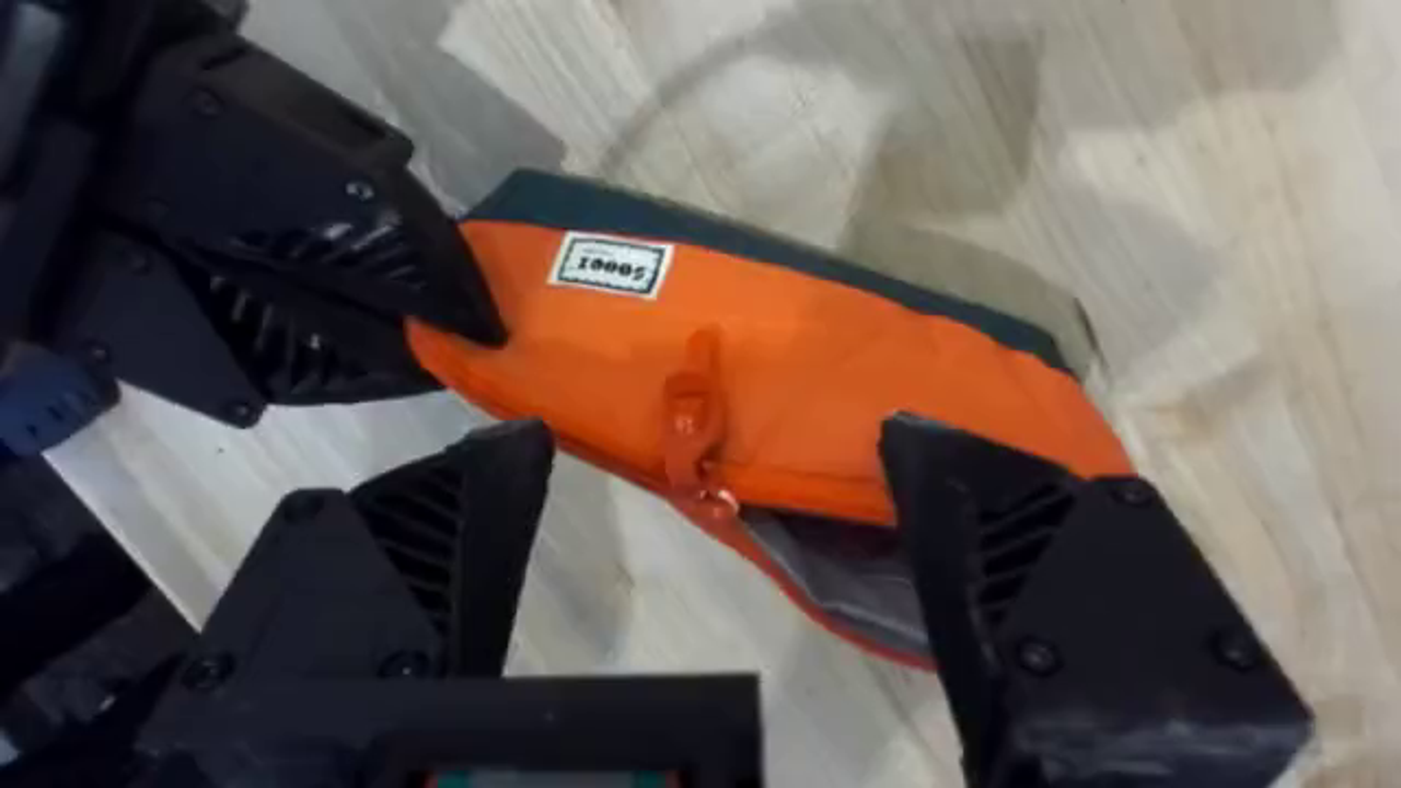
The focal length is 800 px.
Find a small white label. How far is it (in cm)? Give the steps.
Position in the image: (609, 263)
Edges: (557, 256), (666, 273)
Span in the image = sqrt((666 - 557)^2 + (273 - 256)^2) = 110 px
Physical span ≈ 3.6 cm
Distance = focal length * physical span / span in the image = 800 * 3.6 / 110 = 26.2 cm
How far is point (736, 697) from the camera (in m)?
0.100
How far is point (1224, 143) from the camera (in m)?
0.246
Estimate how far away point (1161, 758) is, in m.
0.100
